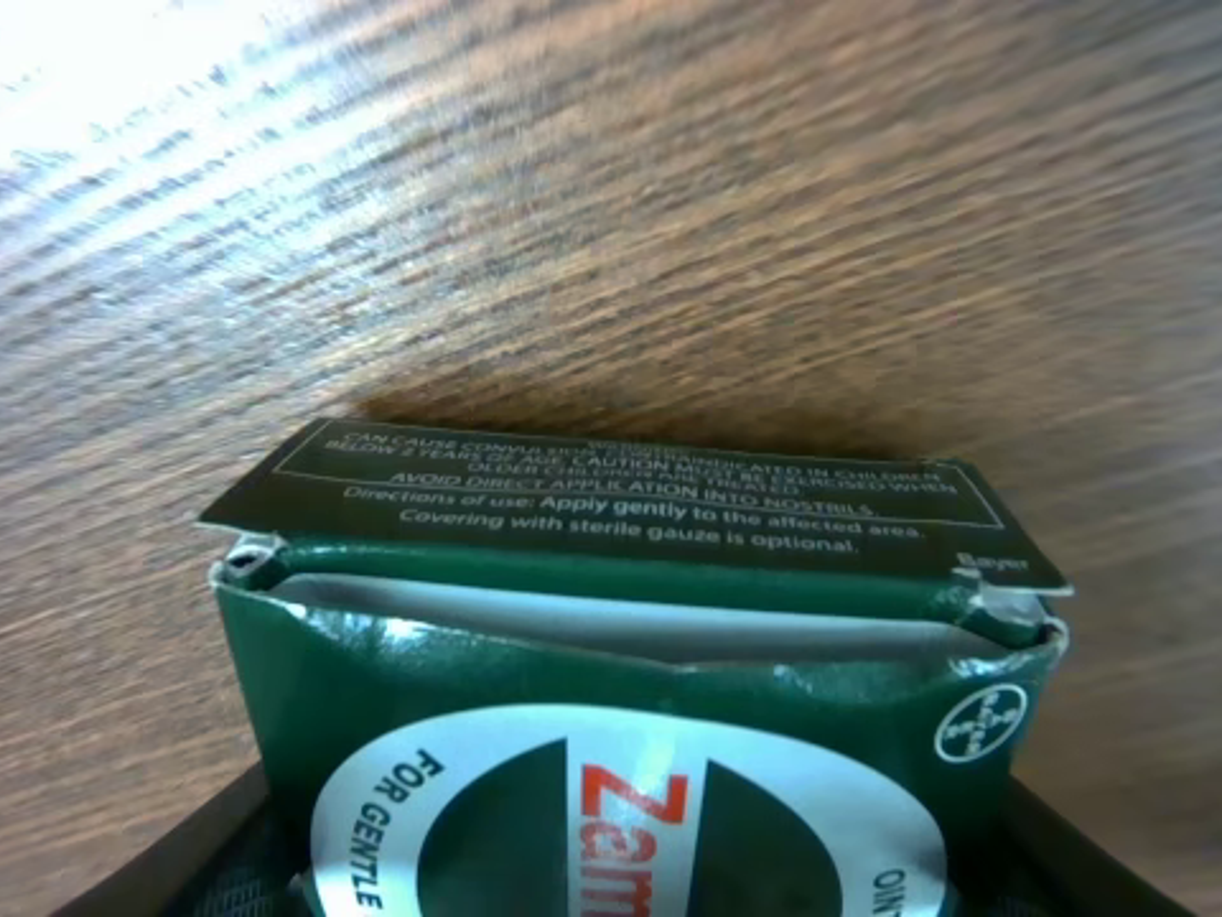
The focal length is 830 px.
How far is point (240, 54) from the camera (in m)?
0.067
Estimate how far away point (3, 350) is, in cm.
8.1
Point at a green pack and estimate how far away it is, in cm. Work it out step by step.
Pixel: (645, 673)
Edge pixels: (238, 668), (1052, 668)
Size in the image = 1052 - 238 = 814 px
True size ≈ 6.2 cm
Distance = focal length * true size / size in the image = 830 * 6.2 / 814 = 6.3 cm
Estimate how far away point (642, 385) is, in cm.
7.9
